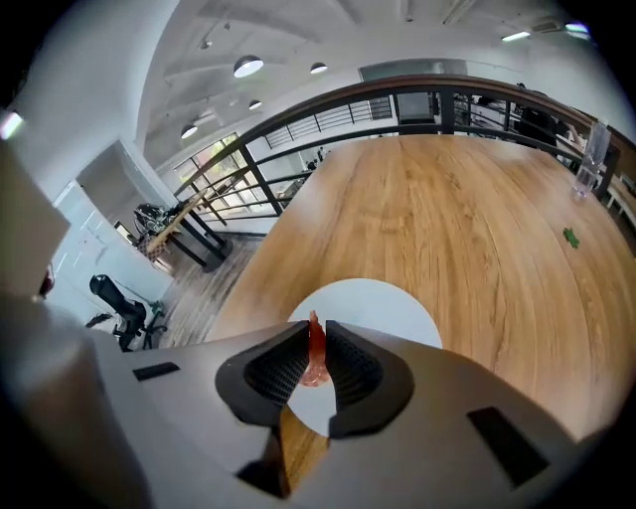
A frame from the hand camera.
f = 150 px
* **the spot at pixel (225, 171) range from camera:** 506.4 cm.
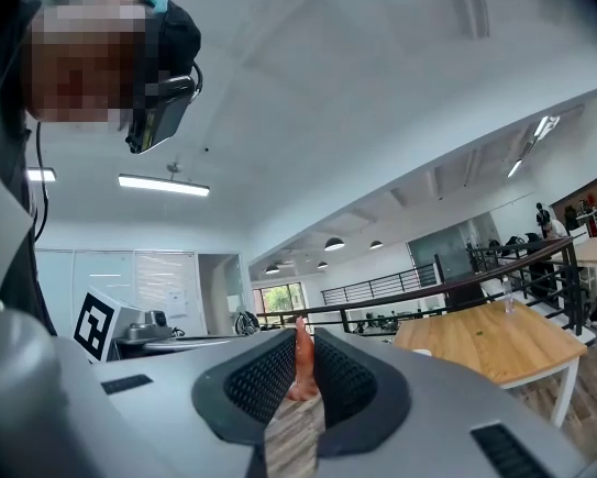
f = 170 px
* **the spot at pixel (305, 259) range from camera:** 680.4 cm.
